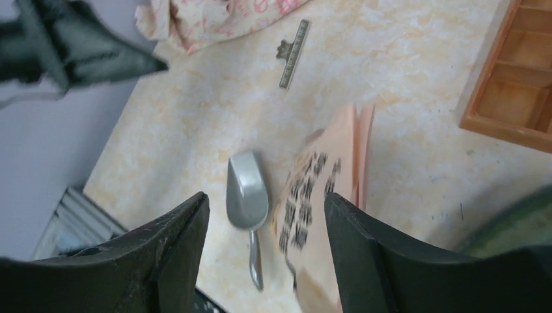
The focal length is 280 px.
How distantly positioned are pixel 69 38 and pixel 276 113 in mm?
346

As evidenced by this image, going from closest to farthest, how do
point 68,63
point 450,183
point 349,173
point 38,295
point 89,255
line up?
point 38,295
point 89,255
point 349,173
point 68,63
point 450,183

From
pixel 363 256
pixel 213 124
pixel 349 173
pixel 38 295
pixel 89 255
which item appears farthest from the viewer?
pixel 213 124

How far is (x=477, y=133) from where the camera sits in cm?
41.5

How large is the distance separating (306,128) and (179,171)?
28.5cm

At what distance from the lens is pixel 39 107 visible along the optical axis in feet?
1.929

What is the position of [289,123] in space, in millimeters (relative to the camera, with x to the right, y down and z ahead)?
(24, -65, 526)

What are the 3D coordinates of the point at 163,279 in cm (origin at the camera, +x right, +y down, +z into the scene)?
(-3.5, 3.8, 8.8)

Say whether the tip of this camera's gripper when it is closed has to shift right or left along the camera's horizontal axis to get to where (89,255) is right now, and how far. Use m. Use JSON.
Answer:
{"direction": "left", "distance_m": 0.042}

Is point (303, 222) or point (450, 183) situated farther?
point (450, 183)

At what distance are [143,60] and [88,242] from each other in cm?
55.9

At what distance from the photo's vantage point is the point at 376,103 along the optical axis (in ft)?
1.566

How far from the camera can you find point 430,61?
0.459m

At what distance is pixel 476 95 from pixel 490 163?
10.2 centimetres

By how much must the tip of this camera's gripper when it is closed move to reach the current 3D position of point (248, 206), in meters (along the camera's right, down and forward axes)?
(-0.047, 0.067, 0.368)

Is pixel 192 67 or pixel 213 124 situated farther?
pixel 192 67

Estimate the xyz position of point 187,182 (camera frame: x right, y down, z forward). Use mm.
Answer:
(-183, 49, 581)

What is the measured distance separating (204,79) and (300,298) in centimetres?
49.4

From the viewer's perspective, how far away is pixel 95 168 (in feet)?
2.254

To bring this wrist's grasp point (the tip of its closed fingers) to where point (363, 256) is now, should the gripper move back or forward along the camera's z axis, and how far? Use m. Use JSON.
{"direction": "back", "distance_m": 0.058}

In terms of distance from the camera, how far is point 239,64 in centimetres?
59.4

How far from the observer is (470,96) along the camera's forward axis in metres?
0.429

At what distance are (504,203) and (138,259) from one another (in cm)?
47.4

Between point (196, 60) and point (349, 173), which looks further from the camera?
point (196, 60)

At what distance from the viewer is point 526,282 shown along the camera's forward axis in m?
0.037

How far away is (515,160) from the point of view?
39.2 centimetres

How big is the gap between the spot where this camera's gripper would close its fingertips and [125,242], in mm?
78
